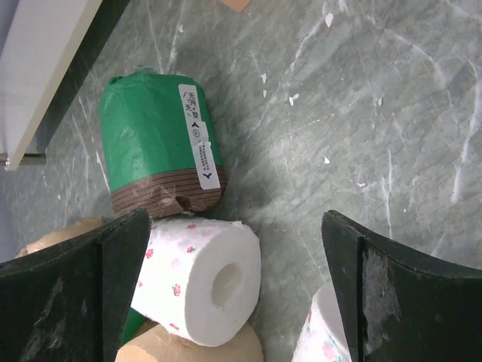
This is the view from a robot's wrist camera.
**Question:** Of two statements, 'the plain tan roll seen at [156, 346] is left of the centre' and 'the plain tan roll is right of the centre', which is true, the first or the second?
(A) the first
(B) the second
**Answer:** A

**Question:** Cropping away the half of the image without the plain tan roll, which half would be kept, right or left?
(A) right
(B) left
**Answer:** B

